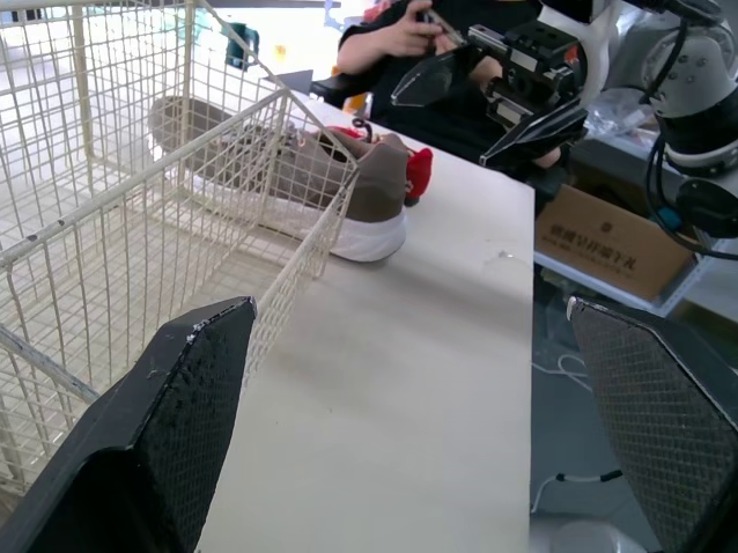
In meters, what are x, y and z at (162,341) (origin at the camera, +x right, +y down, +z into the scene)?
(-0.033, 0.010, 0.073)

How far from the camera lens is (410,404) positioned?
0.313 metres

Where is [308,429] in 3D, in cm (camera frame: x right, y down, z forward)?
(-3.6, 9.2, 27.4)

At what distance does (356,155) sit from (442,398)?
0.711 feet

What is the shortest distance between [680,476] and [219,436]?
0.242ft

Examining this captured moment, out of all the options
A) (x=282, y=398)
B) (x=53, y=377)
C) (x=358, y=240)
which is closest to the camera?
(x=53, y=377)

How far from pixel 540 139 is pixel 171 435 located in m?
0.310

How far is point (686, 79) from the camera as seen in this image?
31.9 centimetres

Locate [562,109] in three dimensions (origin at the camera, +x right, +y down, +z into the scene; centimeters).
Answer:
(13.2, -11.4, 30.9)

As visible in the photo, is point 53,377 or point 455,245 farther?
point 455,245

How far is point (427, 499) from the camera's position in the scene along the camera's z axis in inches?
10.30

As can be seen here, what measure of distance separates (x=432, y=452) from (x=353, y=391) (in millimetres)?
64

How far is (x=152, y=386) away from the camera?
63 mm

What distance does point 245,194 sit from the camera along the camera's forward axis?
37.0cm

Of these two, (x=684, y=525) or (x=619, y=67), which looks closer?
(x=684, y=525)

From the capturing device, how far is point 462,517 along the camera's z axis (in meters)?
0.259

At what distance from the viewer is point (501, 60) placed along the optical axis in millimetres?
311

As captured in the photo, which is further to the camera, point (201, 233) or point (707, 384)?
point (201, 233)

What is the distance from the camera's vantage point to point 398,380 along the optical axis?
32.7 cm

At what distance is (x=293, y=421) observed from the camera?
0.904 feet

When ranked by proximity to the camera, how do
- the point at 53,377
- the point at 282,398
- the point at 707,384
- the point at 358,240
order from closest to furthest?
the point at 707,384 < the point at 53,377 < the point at 282,398 < the point at 358,240

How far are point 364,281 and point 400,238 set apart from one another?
0.063 metres
